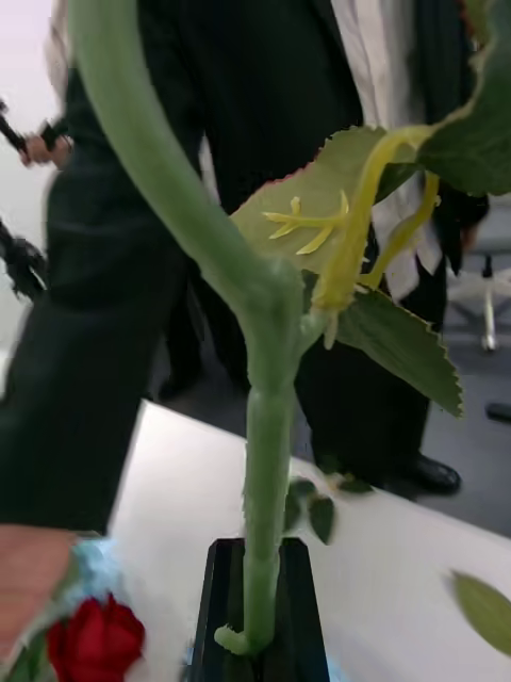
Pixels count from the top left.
farther one between point (49, 655) and point (475, 538) - Point (475, 538).
point (475, 538)–point (415, 631) distance - 116 millimetres.
point (490, 587) z distance from camera - 384 millimetres.
3D dist point (490, 587) to point (68, 620) - 393 millimetres.
spatial distance point (116, 583) to point (49, 655) - 113 millimetres.
point (116, 583) distance from viewpoint - 457 millimetres.
